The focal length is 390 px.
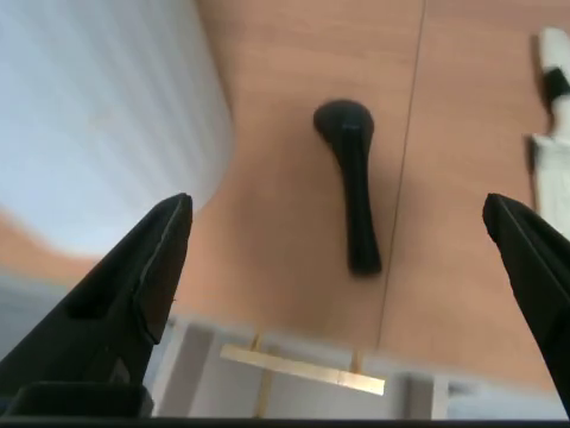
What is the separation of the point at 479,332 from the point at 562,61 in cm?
28.1

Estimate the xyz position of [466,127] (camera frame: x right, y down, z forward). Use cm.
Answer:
(16.8, -8.0, 34.7)

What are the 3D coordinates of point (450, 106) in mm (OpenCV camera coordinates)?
(159, -103, 362)

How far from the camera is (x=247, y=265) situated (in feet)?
0.943

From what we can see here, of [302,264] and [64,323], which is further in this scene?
[302,264]

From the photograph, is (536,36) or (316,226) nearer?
(316,226)

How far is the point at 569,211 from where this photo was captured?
283 millimetres

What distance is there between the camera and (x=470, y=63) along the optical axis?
39.2 centimetres

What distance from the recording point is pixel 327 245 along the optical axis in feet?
0.962

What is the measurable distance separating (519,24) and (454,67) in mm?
119

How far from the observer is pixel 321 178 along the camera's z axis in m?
0.324

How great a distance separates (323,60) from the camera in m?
0.400

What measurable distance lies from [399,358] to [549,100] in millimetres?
289

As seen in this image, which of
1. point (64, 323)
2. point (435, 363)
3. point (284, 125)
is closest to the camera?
point (64, 323)

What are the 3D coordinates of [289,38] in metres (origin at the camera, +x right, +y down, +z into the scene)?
(0.005, -0.188, 0.418)

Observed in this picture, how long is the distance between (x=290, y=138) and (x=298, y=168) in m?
0.034

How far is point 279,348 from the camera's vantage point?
0.857 ft

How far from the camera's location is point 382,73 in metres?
0.388

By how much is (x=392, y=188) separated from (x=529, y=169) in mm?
123

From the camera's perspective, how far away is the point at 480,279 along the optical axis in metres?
0.274

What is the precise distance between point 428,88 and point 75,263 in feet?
1.134

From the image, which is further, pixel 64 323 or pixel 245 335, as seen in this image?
pixel 245 335

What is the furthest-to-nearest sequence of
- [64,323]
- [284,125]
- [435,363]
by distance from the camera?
[284,125] → [435,363] → [64,323]
